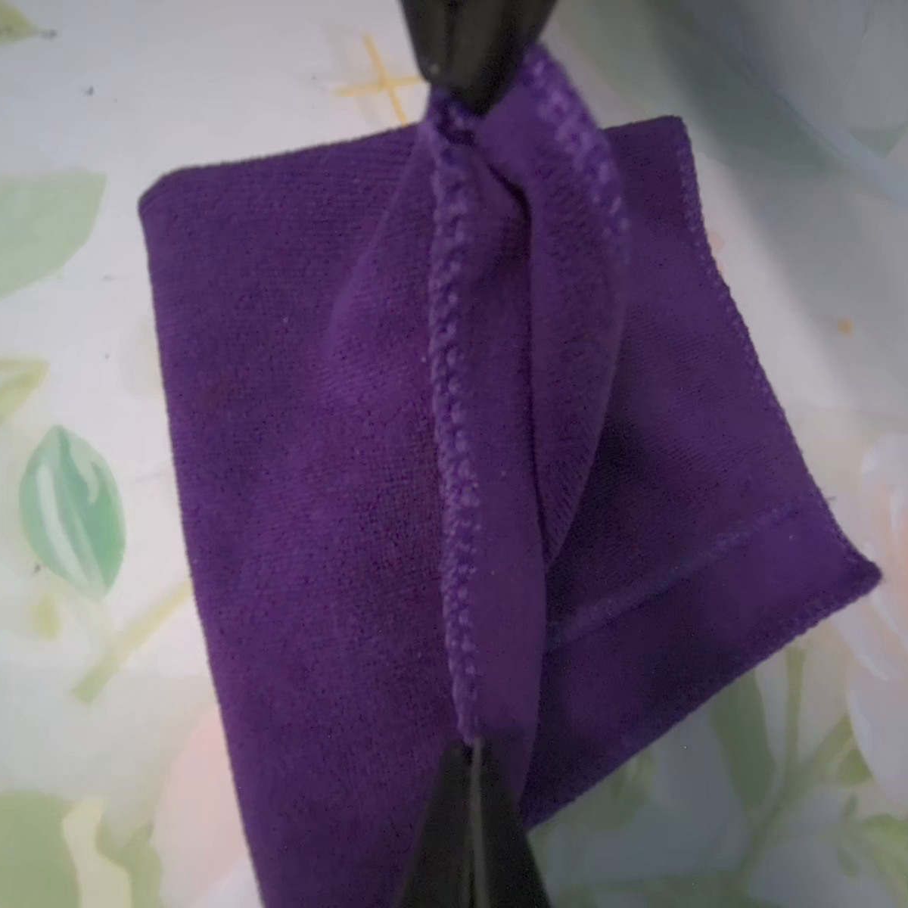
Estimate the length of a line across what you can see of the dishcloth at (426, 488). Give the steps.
Actual size ~ 18.1 cm
Opposite edges: (191, 572), (763, 370)
Size in pixels = sqrt((763 - 191)**2 + (572 - 370)**2) = 607 px
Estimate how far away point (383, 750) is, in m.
0.118
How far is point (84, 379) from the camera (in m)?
0.124
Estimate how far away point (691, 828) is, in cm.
14.1
